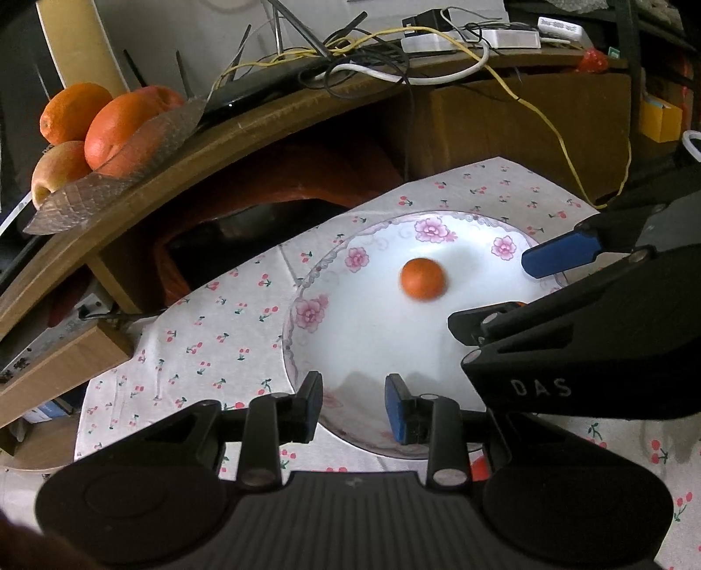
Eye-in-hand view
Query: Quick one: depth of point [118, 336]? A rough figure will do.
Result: Approx. 28 centimetres
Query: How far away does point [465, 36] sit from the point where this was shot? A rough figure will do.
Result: Approx. 32 centimetres
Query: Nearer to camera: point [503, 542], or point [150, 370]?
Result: Point [503, 542]
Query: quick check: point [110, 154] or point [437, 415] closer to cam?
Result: Point [437, 415]
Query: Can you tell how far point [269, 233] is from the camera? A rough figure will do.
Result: Approx. 40 centimetres
